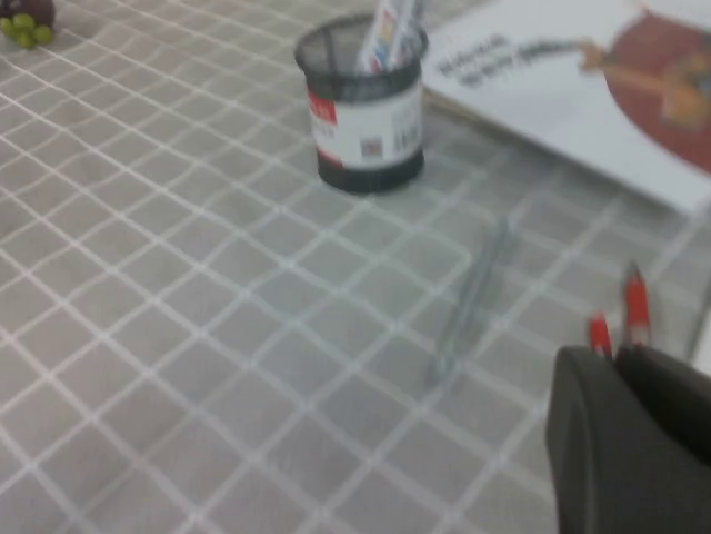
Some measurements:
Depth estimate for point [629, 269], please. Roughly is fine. 16 inches
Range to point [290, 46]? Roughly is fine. 28 inches
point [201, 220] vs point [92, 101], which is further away point [92, 101]
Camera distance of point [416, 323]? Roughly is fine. 16 inches
